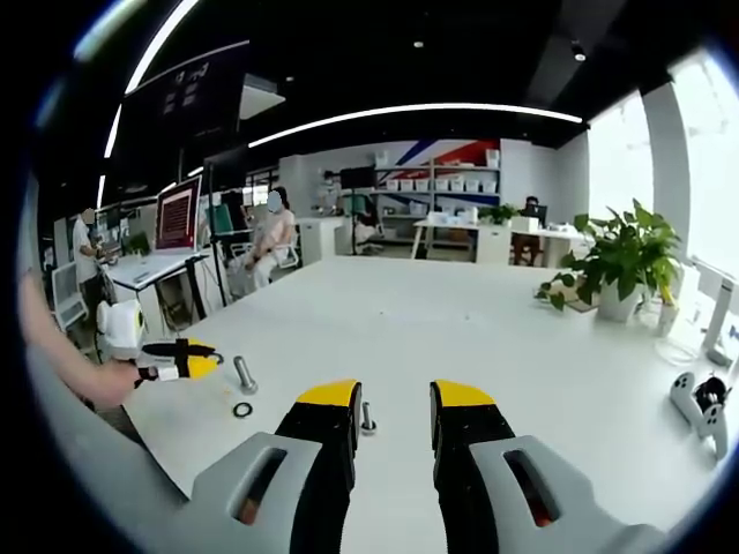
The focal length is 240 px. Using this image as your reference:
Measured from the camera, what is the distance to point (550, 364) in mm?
362

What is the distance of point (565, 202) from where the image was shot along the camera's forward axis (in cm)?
392.6

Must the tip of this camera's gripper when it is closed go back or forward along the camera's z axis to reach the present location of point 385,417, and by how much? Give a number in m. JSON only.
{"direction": "forward", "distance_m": 0.163}

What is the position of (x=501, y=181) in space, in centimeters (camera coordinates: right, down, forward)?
(240.3, -196.0, 455.9)

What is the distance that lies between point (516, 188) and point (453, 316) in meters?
5.092

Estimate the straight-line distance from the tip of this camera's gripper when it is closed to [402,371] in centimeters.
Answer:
28.5

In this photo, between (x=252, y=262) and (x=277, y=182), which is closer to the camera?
(x=252, y=262)

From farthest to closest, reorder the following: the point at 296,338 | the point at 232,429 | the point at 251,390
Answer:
the point at 296,338 → the point at 251,390 → the point at 232,429

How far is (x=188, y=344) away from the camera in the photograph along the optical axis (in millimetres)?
255

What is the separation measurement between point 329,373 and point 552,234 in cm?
301.6

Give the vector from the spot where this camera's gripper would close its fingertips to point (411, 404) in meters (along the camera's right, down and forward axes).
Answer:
(0.021, 0.133, 0.185)

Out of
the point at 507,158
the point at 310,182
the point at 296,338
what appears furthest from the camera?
the point at 310,182

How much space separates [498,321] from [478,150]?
5381mm

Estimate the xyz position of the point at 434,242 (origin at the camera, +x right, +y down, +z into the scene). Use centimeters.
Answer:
(91.3, -61.1, 480.8)

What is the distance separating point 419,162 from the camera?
5.205m

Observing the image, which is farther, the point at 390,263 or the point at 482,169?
the point at 482,169

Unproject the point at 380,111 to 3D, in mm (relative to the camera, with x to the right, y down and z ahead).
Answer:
(-144, -2684, 3392)

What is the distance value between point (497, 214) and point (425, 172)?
264.2 cm

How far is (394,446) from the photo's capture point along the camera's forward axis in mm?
243

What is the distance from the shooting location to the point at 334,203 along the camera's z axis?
481.2 cm

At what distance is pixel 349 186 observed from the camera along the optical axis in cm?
394.1

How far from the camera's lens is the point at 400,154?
529.2cm

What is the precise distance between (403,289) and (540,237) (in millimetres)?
3576

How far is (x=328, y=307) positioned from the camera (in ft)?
2.108

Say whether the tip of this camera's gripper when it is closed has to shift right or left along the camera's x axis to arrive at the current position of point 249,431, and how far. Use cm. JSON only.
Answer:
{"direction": "left", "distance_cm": 20.1}

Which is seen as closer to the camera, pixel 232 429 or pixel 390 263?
pixel 232 429

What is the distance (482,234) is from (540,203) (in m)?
2.982
